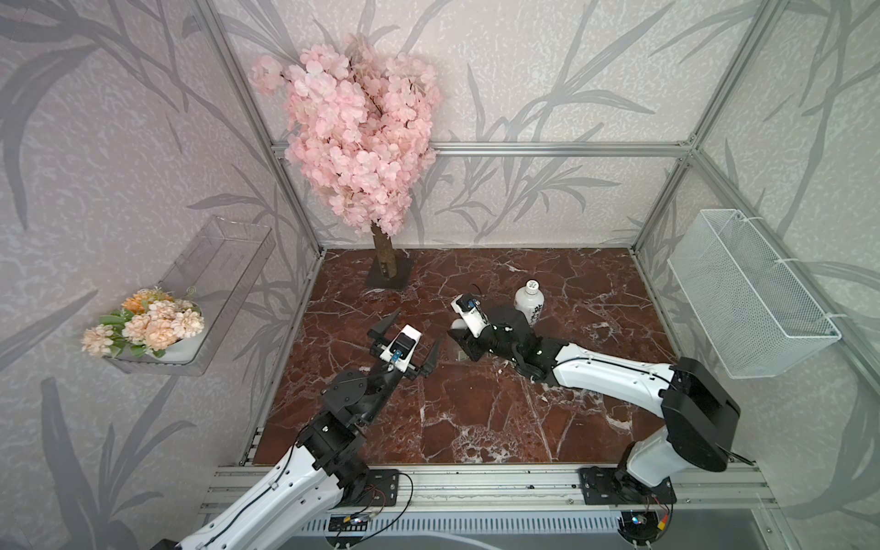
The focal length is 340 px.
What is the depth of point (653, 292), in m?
1.160
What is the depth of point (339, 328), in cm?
102.5
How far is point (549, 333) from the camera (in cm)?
100.5
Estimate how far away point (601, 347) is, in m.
0.975
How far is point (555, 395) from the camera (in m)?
0.890
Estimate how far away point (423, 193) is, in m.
1.100
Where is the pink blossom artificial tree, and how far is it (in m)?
(371, 160), 0.650 m
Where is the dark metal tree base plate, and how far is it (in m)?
(376, 278), 1.136 m
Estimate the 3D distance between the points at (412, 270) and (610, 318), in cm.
65.9
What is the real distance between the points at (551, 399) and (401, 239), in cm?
75.0
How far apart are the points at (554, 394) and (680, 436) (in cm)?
45.6
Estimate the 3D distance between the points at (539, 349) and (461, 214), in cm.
66.0
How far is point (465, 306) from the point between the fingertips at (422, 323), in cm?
9.5
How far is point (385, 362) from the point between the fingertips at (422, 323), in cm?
11.1
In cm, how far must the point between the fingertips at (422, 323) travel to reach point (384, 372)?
12.7
